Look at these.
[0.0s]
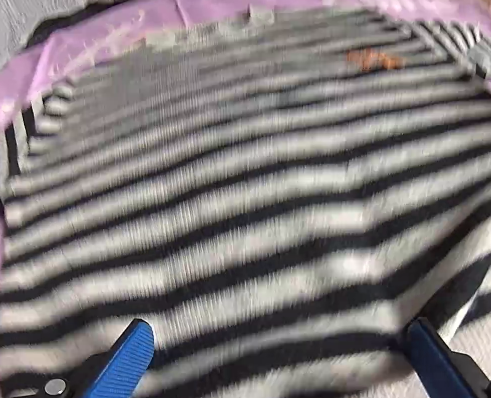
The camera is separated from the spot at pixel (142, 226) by 15.4 cm.
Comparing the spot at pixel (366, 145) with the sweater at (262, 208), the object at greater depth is the spot at pixel (366, 145).
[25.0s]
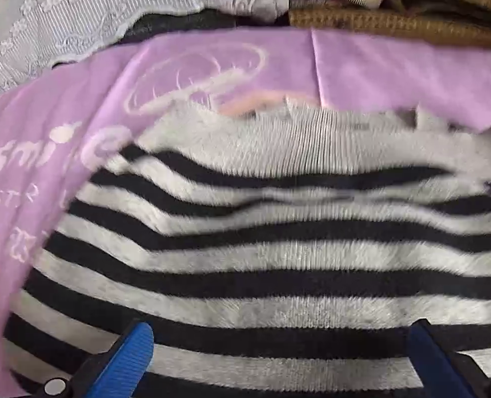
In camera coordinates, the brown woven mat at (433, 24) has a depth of 39.0 cm.
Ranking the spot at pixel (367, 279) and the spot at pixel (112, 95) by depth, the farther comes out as the spot at pixel (112, 95).
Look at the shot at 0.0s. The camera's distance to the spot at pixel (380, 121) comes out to 18.2 cm.
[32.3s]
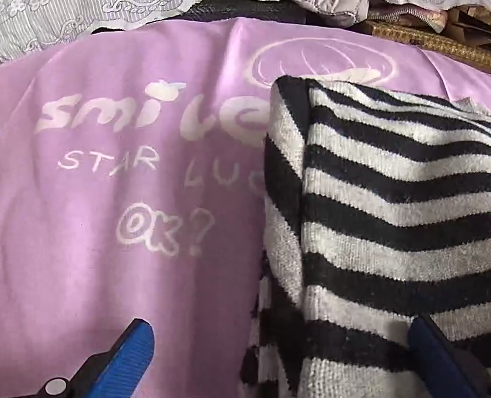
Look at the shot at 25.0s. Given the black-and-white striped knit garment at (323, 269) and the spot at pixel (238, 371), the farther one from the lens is the black-and-white striped knit garment at (323, 269).
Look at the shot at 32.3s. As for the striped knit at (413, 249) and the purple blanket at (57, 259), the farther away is the purple blanket.
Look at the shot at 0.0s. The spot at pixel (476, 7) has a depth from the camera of 33.0 cm.
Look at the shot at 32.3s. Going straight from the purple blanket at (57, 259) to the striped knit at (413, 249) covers 18.1 cm.
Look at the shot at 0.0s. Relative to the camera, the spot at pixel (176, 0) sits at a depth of 38.2 cm.
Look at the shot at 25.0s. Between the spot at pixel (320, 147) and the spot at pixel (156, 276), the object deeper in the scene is the spot at pixel (320, 147).
